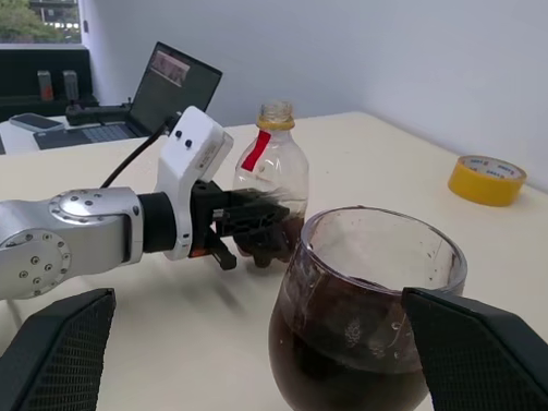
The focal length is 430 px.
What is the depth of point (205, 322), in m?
0.348
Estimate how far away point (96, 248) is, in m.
0.307
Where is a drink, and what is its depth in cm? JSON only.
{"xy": [346, 399], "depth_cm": 16.2}
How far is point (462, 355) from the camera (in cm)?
8.0
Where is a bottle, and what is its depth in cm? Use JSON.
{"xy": [271, 167], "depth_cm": 35.5}
